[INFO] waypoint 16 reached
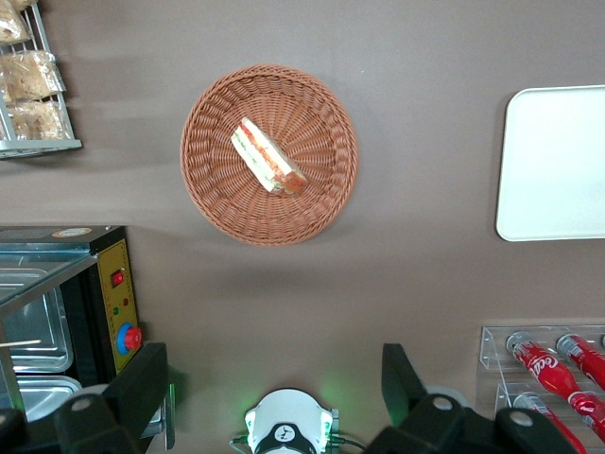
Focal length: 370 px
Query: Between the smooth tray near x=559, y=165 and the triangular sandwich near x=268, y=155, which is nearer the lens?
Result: the triangular sandwich
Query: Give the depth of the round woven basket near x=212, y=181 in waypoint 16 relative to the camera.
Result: 648 millimeters
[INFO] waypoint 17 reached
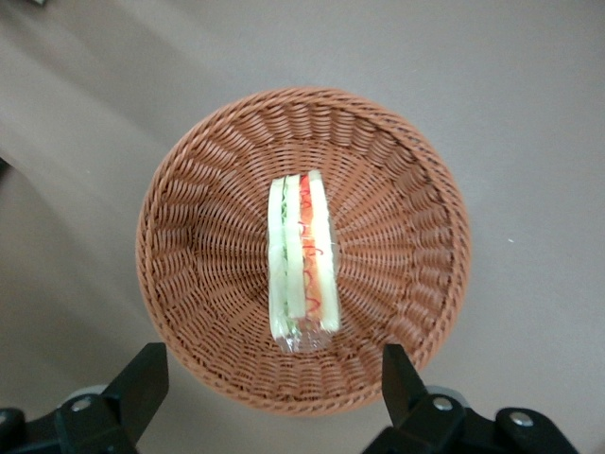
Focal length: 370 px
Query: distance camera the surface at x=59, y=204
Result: 373 millimeters
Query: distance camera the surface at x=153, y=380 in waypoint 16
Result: 134 millimeters
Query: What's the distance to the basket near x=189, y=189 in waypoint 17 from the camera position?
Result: 338 millimeters
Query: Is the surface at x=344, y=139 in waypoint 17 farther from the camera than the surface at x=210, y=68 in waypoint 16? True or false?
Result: false
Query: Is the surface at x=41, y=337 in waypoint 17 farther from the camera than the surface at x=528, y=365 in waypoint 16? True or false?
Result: false
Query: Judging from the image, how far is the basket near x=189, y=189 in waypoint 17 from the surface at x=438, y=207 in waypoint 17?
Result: 224 millimeters
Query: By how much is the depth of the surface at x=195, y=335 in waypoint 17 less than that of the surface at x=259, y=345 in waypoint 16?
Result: 406 millimeters
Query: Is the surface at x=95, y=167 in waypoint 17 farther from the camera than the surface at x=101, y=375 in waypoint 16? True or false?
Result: false
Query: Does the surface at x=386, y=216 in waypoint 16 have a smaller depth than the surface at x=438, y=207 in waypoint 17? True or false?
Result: false
